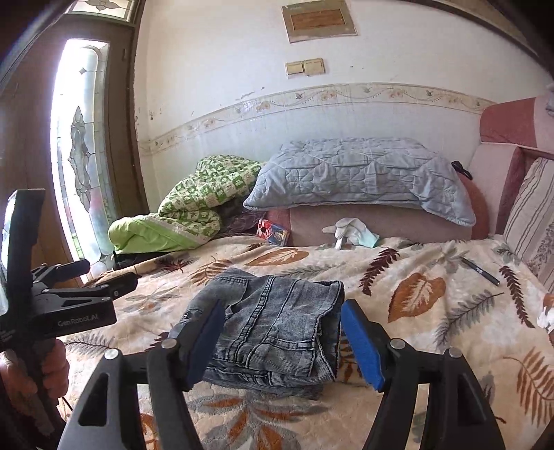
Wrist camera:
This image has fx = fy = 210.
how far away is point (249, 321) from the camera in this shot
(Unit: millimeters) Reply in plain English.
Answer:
From where the picture was taken, point (249, 321) is about 278 millimeters away.
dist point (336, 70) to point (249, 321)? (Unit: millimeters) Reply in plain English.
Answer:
The straight-line distance between point (336, 70) and point (249, 321) is 1001 millimeters.
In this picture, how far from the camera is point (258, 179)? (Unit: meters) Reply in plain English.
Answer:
Along the camera's viewing axis, point (258, 179) is 0.614 meters out.
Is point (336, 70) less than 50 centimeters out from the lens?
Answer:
no
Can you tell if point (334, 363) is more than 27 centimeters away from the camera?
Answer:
no
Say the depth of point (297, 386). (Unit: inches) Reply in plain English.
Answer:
The z-distance from the camera to point (297, 386) is 7.7 inches.
